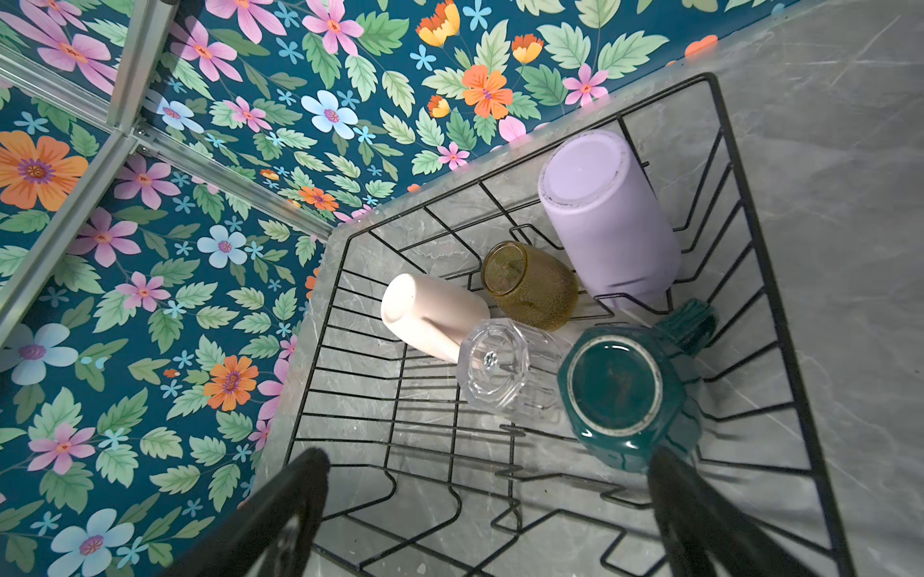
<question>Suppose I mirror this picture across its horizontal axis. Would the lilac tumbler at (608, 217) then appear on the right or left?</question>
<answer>right</answer>
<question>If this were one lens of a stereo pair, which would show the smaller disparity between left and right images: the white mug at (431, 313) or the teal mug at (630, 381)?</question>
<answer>the white mug</answer>
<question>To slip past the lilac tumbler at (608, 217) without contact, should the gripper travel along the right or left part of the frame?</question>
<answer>left</answer>
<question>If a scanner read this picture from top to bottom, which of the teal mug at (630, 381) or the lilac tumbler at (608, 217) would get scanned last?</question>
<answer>the teal mug</answer>
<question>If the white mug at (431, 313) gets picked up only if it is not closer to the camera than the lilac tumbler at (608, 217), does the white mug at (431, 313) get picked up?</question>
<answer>yes</answer>
